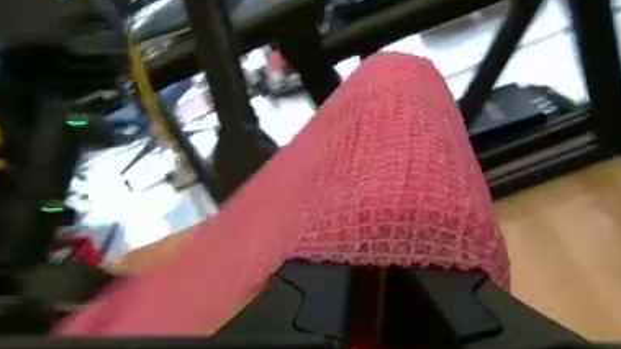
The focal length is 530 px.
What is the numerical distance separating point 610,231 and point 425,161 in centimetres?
45.3

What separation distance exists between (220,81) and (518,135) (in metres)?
0.344

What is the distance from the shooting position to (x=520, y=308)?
67mm

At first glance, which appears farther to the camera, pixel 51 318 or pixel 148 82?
pixel 148 82

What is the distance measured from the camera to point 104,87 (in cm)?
37.1

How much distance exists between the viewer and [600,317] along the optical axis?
42.0 cm

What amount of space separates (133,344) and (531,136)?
622mm

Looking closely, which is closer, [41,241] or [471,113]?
[41,241]

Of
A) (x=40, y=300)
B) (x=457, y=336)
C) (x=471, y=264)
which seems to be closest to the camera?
(x=457, y=336)

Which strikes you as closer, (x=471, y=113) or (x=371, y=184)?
(x=371, y=184)

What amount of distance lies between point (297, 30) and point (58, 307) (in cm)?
68.1

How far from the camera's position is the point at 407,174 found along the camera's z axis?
3.77 inches

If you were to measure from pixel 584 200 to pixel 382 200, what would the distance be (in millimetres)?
498

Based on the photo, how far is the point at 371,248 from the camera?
3.35 inches

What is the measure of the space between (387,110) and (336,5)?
802 mm

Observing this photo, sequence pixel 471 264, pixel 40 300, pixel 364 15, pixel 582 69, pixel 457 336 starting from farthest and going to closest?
pixel 364 15 → pixel 582 69 → pixel 40 300 → pixel 471 264 → pixel 457 336

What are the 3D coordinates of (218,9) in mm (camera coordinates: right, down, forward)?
(-99, -178, 558)

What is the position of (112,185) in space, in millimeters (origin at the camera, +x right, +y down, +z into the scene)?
(-1286, 70, 3416)

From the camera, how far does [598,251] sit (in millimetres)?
467

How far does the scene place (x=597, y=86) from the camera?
50.5 centimetres

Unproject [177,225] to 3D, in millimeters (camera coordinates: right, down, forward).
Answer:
(-667, 251, 2664)

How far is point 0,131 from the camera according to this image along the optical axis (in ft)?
1.018

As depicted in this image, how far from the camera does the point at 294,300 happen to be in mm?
69
